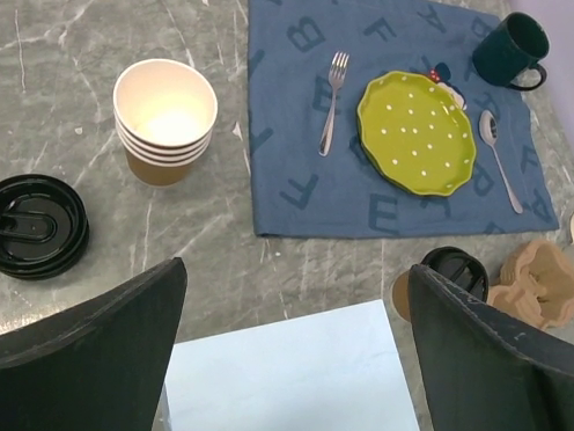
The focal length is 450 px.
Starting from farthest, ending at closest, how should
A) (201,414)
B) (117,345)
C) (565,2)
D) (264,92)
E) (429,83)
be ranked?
(565,2) → (429,83) → (264,92) → (201,414) → (117,345)

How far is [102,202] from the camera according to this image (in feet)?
1.607

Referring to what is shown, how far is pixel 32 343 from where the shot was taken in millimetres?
81

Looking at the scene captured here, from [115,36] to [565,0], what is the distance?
2.524 ft

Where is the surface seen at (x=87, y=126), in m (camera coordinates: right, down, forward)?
(-0.219, -0.097, 0.510)

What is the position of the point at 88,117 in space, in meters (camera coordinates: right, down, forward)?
(-0.219, -0.108, 0.514)

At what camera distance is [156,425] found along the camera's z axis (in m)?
0.440

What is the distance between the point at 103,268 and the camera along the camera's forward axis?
0.469 meters

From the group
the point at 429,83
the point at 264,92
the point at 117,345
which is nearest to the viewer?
the point at 117,345

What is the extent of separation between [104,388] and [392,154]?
572 millimetres

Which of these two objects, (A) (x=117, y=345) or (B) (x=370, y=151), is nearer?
(A) (x=117, y=345)

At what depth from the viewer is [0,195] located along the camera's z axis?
1.341 feet

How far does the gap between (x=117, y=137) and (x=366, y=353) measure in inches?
13.96

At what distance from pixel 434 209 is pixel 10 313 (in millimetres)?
511

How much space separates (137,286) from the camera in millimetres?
118

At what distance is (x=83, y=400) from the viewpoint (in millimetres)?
88

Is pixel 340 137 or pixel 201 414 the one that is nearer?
pixel 201 414

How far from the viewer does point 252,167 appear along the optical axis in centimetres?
54.8

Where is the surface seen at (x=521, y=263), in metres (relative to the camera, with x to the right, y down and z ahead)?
(0.303, 0.062, 0.566)

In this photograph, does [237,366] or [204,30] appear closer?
[237,366]

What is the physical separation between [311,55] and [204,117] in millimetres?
283

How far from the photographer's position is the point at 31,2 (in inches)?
21.07

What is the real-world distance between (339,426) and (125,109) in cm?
32.6
